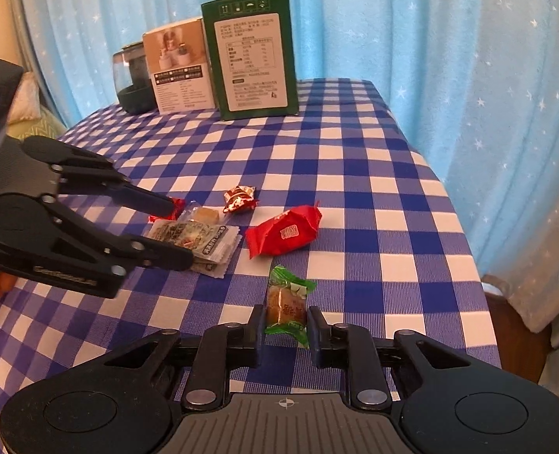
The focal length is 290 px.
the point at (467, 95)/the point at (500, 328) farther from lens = the point at (500, 328)
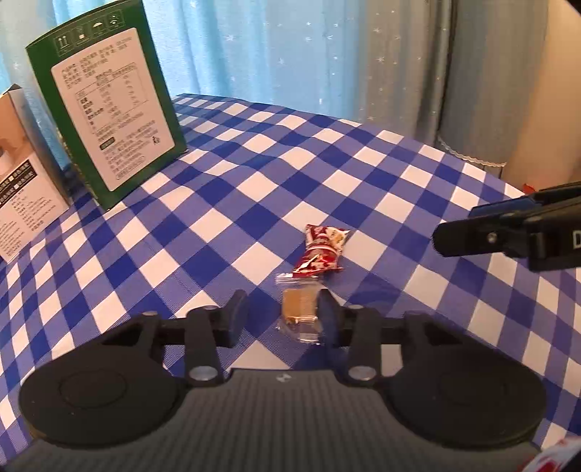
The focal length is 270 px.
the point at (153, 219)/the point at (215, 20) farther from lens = the point at (215, 20)
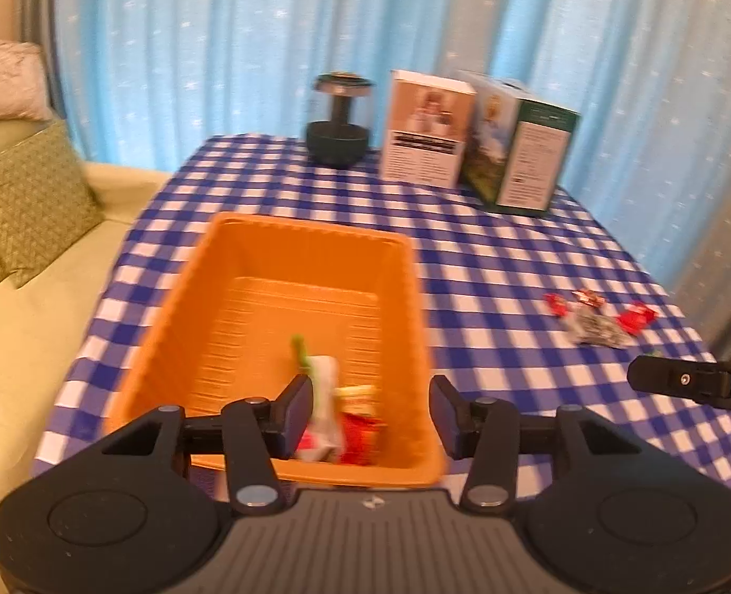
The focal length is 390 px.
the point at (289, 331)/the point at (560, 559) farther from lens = the point at (289, 331)
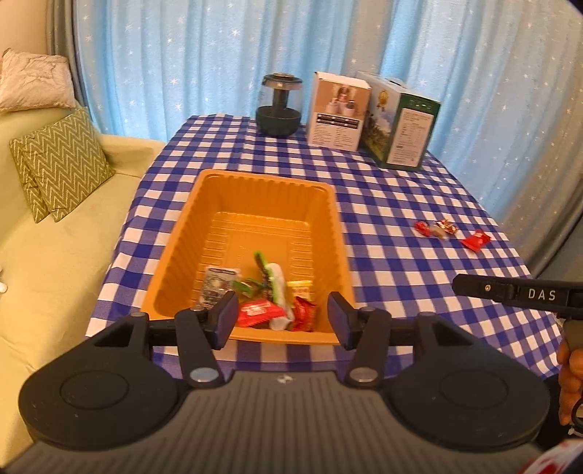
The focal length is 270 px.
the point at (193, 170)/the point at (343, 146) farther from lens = the point at (343, 146)
